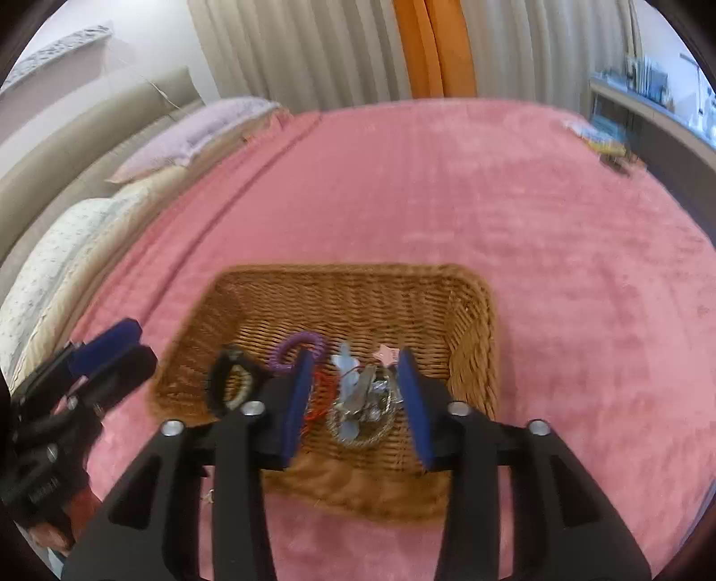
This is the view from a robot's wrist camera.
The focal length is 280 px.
Input: Camera distance of the small pink star seen at column 388, row 353? Roughly is fine.
Output: The camera is 0.22 m from the small pink star seen at column 388, row 353.
Input: Tell me the distance from the camera to the pink bedspread seen at column 493, row 188. Roughly is fine.
Output: That's 0.39 m.
Input: Give the depth of the wicker basket seen at column 475, row 313 relative to the camera. Roughly is fine.
Output: 0.19 m.
Input: distance camera point column 433, row 145
Roughly is fine.
Output: Its depth is about 0.56 m.
Input: Along the viewing direction, how far away is point column 530, row 389? Roughly is fine.
Output: It's 0.19 m away.
Input: Measured from the camera, is point column 269, row 209 farther than point column 185, row 119?
Output: no
Input: distance from camera to point column 436, row 434? Roughly is fine.
Output: Its depth is about 0.07 m.
